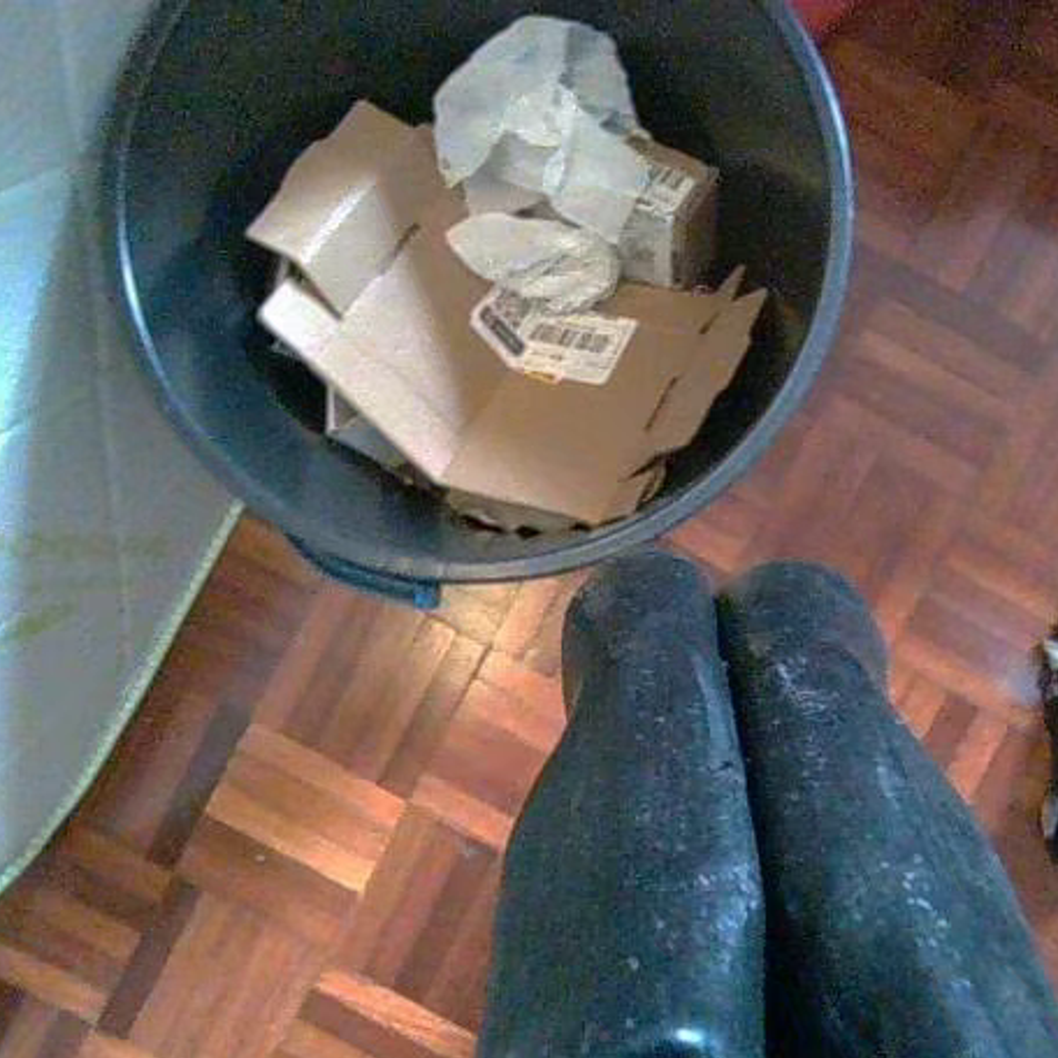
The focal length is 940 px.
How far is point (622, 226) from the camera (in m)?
0.503
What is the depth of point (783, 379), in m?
0.377
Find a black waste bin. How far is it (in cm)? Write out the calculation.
Location: (810, 258)
Opposite edges: (119, 301), (843, 301)
Span in the image = 843 - 119 = 724 px
True span ~ 29.2 cm
Distance = focal length * true span / span in the image = 940 * 29.2 / 724 = 37.9 cm
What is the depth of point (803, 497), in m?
0.665
